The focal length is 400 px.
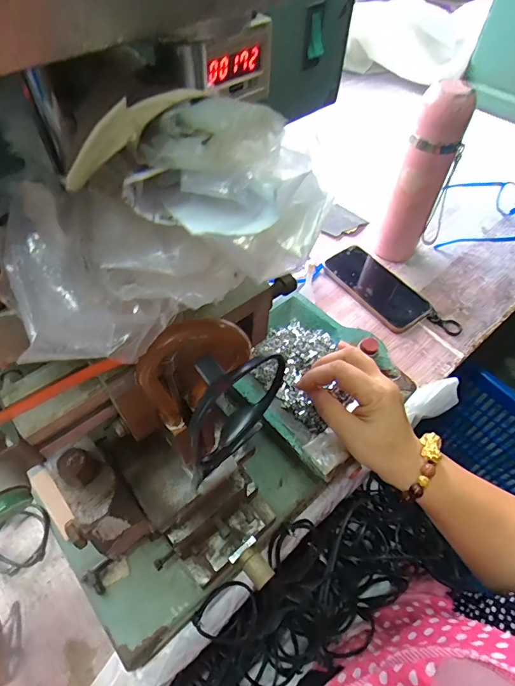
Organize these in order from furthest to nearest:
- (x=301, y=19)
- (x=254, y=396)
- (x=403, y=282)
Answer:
(x=403, y=282)
(x=254, y=396)
(x=301, y=19)

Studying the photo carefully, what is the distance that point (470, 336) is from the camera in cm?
56.0

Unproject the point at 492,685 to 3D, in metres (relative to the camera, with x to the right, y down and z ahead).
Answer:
(0.132, 0.193, 0.226)

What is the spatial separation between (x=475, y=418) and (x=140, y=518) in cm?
98.2

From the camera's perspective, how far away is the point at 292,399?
1.388 feet

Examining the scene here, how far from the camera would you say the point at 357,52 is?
40.82 inches

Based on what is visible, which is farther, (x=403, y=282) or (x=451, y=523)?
(x=403, y=282)

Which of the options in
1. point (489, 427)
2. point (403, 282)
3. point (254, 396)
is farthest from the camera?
point (489, 427)

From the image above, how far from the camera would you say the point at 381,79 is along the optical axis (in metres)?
1.010

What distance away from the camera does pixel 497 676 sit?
22.4 cm

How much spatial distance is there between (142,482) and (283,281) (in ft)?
0.495

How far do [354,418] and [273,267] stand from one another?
10.65 inches

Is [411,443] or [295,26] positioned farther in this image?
[411,443]

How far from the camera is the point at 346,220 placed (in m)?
0.686

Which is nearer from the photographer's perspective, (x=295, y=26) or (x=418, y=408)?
(x=295, y=26)

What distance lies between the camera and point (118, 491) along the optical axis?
0.241 m

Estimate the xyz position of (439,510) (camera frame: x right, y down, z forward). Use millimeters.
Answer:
(158, 145, 346)

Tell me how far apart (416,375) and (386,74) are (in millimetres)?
846

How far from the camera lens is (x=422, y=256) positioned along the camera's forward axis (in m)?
0.653

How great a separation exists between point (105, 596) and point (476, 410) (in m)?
0.929

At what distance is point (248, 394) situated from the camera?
1.363 feet

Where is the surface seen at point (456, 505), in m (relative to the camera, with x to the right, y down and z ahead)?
(0.168, 0.138, 0.339)

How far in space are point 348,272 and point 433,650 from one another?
18.23 inches
